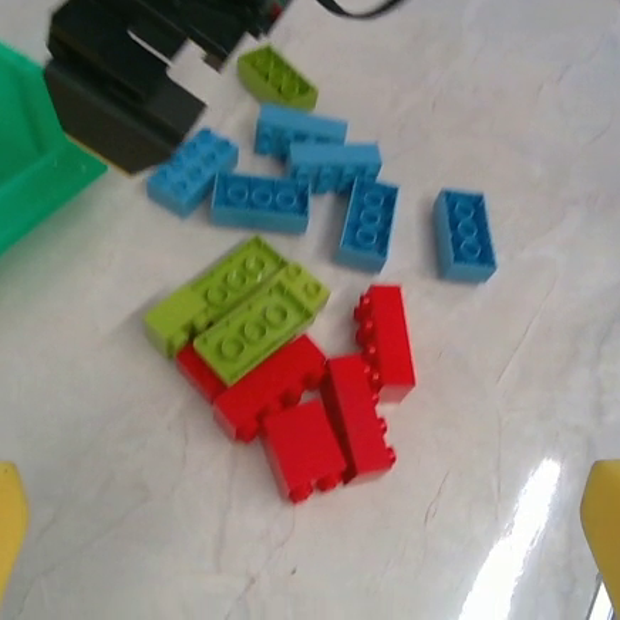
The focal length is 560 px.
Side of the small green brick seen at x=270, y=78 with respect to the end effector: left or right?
left

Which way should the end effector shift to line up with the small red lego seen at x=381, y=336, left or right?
right

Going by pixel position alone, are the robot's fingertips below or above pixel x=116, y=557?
above

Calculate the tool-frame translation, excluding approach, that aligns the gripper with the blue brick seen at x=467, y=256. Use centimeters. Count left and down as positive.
-11.1, 7.5

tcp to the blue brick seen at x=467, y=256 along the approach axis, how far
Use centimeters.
26.9

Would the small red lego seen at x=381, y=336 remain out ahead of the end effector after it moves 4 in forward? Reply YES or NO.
YES

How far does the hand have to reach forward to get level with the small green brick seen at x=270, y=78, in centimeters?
38.7

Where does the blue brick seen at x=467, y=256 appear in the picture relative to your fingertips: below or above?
above

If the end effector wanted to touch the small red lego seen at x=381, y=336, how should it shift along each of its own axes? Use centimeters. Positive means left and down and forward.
-4.7, 9.5, 20.3

